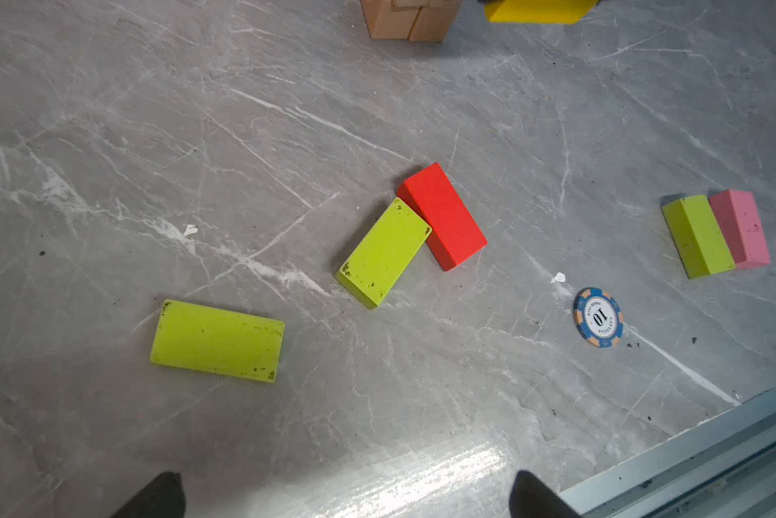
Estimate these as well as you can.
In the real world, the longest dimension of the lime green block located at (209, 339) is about 6 cm.
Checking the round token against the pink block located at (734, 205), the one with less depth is the round token.
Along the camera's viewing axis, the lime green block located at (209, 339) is 17 cm out.
